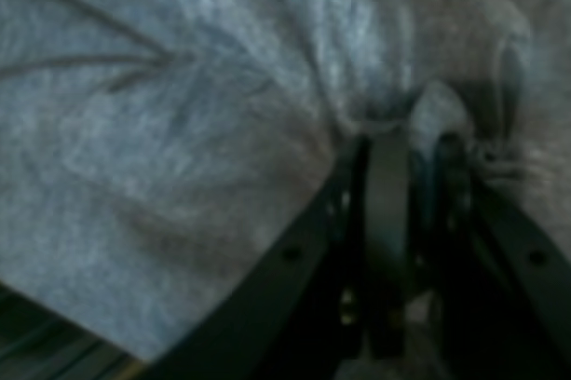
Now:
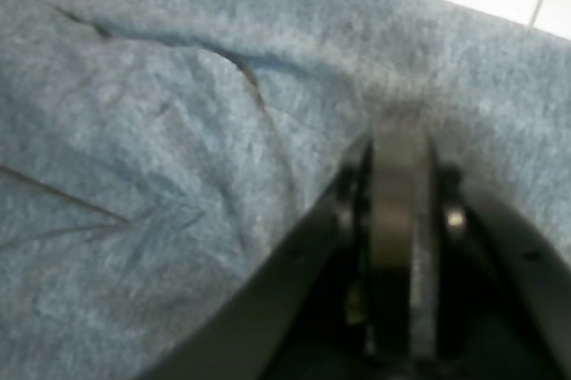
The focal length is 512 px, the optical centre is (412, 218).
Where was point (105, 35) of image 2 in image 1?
out of view
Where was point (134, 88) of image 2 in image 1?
out of view
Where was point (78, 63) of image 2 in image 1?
out of view
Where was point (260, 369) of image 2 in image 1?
on the gripper
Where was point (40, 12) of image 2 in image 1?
out of view
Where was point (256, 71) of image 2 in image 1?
out of view
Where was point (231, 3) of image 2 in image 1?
out of view
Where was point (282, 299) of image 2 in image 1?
on the gripper
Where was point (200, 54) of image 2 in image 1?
out of view
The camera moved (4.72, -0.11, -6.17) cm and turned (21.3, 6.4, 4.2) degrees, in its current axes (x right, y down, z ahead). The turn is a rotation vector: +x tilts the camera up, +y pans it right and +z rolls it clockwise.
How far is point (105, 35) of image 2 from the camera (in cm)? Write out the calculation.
Match in image 1: out of view, so can't triangulate
Estimated depth ≈ 17.3 cm
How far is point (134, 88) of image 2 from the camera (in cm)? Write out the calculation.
Match in image 1: out of view, so can't triangulate
Estimated depth ≈ 16.7 cm
